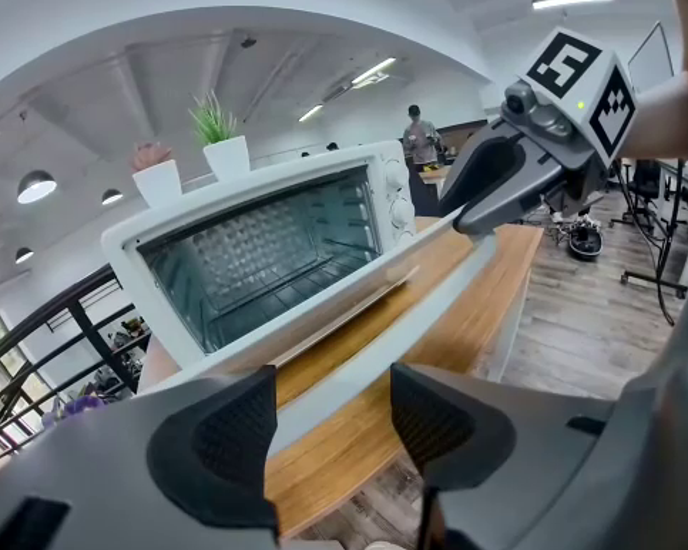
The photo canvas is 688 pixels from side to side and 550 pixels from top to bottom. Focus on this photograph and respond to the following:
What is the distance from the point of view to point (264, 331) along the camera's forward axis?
9.4cm

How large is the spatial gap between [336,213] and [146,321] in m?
0.363

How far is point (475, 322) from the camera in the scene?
30.2 cm

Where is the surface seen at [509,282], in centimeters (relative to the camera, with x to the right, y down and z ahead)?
(30.9, 1.8, 34.9)

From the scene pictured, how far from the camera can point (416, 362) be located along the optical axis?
272 millimetres

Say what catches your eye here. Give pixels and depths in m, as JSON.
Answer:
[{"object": "handle", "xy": [405, 328], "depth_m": 0.114}]

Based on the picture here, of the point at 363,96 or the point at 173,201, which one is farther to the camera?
the point at 363,96

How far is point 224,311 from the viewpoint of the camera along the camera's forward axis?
42.5cm

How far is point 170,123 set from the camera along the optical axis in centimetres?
318.8

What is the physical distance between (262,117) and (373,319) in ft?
19.888

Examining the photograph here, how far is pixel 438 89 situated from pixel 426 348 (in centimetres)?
552.2

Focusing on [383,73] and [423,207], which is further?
[383,73]

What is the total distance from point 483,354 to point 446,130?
16.931 feet

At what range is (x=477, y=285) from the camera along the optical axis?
1.215ft

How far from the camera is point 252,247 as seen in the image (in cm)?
46.1

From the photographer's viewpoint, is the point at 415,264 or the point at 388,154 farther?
the point at 415,264

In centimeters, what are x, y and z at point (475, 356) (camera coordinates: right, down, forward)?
(17.4, 11.0, 25.4)

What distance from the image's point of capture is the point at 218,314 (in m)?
0.416
